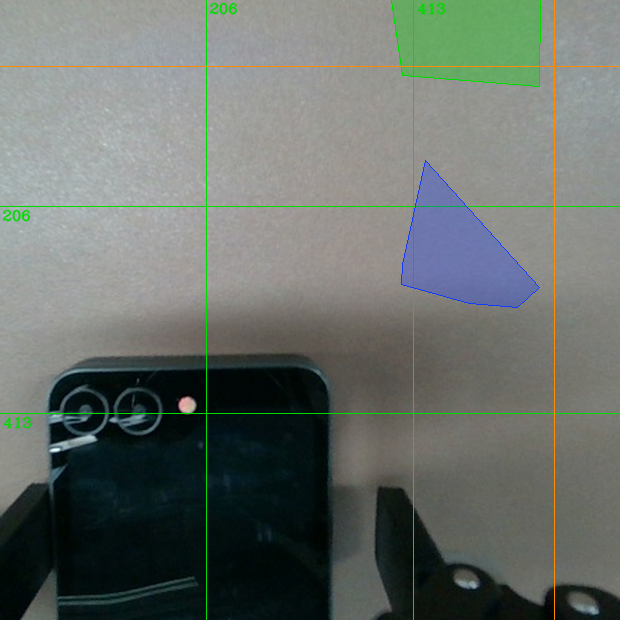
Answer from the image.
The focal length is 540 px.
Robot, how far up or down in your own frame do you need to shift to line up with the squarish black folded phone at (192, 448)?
1.1 in up
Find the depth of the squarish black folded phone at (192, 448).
5.1 in
